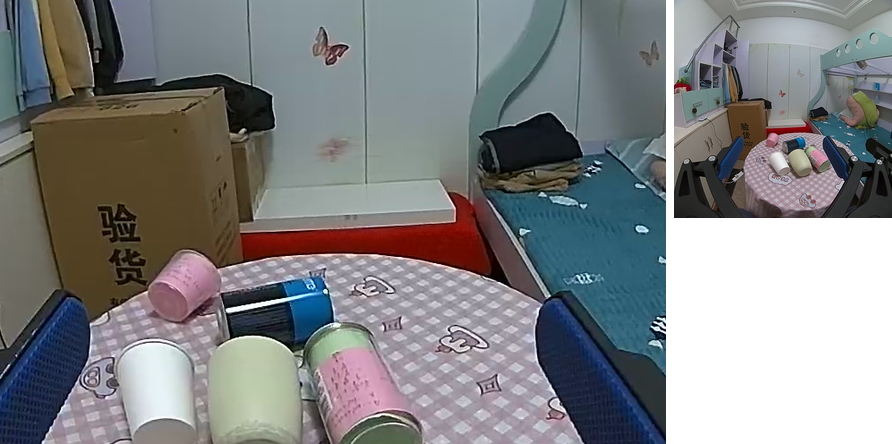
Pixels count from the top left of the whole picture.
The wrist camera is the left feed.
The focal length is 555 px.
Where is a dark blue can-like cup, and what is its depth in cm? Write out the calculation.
Position in the image: (275, 311)
Endpoints: (228, 327), (331, 305)
Apparent span = sqrt((331 - 228)**2 + (327 - 305)**2) = 105 px
Real span ~ 10.6 cm
Depth = focal length * real span / apparent span = 555 * 10.6 / 105 = 56.0 cm
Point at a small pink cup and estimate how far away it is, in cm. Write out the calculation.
Position in the image: (181, 284)
Endpoints: (162, 269), (206, 308)
Apparent span = sqrt((206 - 162)**2 + (308 - 269)**2) = 59 px
Real span ~ 6.8 cm
Depth = focal length * real span / apparent span = 555 * 6.8 / 59 = 64.0 cm
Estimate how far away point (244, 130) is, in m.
1.72
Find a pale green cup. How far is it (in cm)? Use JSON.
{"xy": [254, 404], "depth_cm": 37.4}
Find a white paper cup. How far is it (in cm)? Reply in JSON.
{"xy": [156, 398], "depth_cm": 39.7}
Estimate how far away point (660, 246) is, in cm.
121.2
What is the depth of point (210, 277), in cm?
63.5
